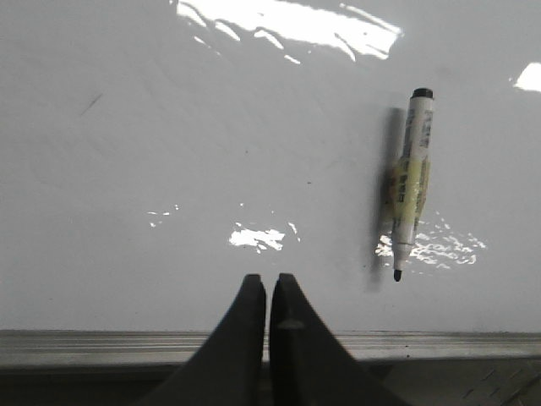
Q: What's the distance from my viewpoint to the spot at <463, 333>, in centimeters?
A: The camera is 31.1cm from the spot at <463, 333>.
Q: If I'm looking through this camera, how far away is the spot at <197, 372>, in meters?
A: That's 0.068m.
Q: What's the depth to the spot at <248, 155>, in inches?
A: Looks like 10.5in.
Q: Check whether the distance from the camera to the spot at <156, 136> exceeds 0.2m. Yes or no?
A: yes
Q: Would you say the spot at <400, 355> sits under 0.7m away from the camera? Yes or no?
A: yes
